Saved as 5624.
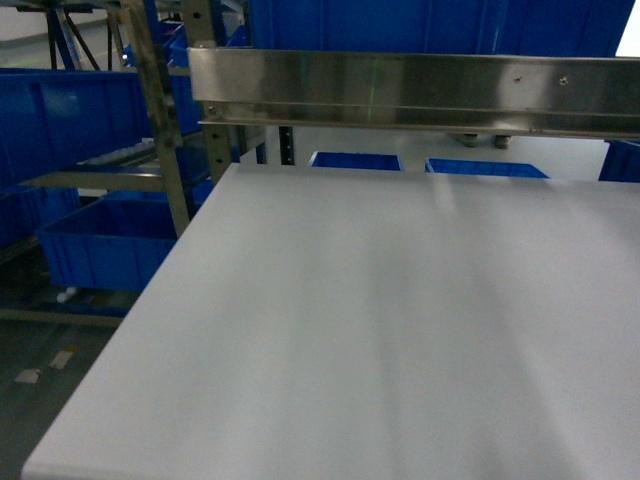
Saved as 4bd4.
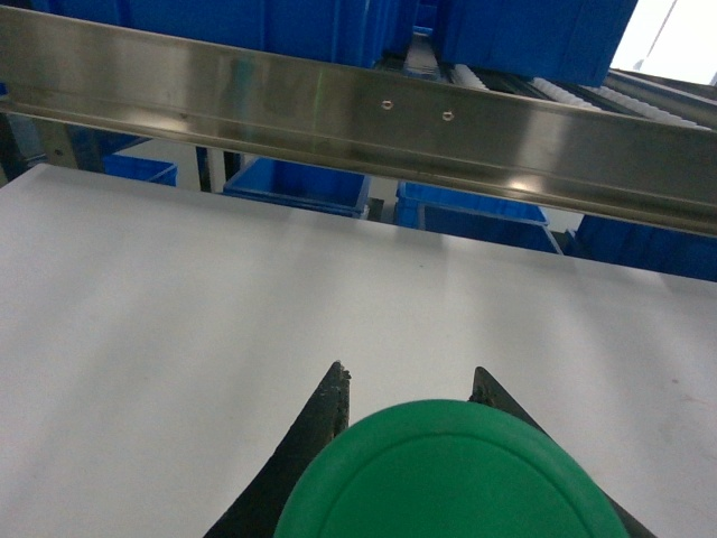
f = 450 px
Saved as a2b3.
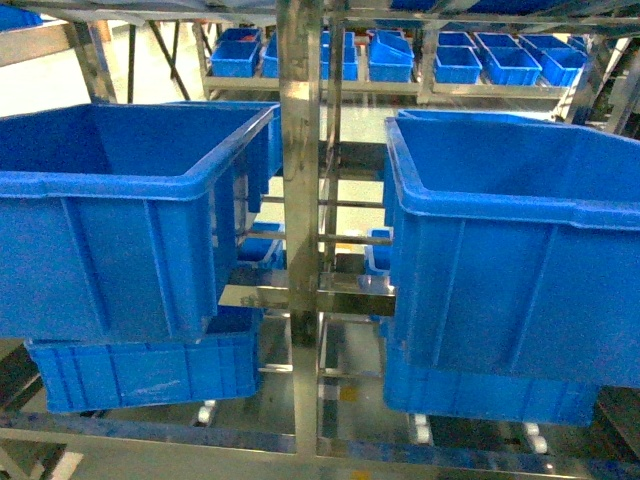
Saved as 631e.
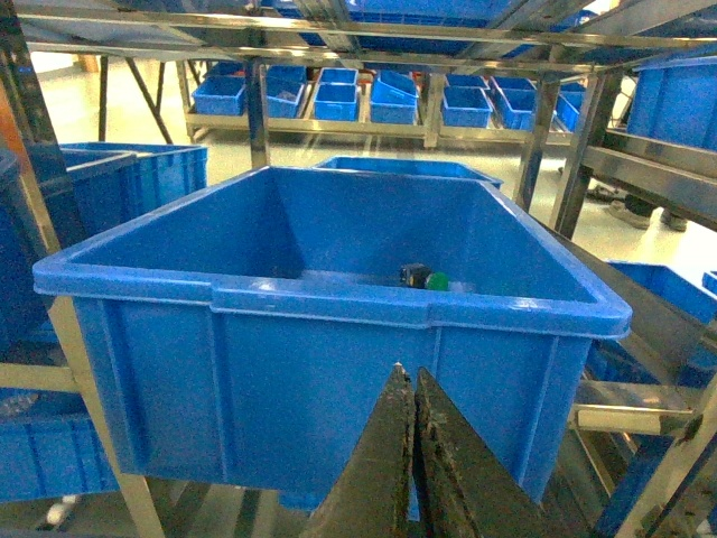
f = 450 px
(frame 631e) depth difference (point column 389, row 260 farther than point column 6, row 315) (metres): 0.250
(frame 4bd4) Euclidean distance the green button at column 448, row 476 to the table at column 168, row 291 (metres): 0.415
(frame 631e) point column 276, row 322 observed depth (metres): 0.267
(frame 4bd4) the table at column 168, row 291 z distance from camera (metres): 0.423
